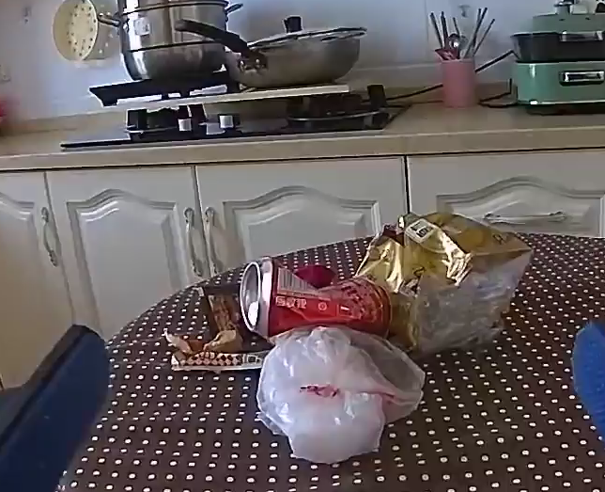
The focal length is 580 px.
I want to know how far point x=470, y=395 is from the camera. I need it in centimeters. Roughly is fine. ~36 cm
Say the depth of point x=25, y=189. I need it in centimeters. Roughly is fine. ~126 cm
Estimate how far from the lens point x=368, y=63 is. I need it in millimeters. ~1452 mm
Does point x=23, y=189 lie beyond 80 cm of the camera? yes
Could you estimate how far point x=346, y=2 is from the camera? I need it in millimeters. ~1424 mm
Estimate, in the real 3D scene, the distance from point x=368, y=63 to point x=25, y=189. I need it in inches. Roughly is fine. ~36 in
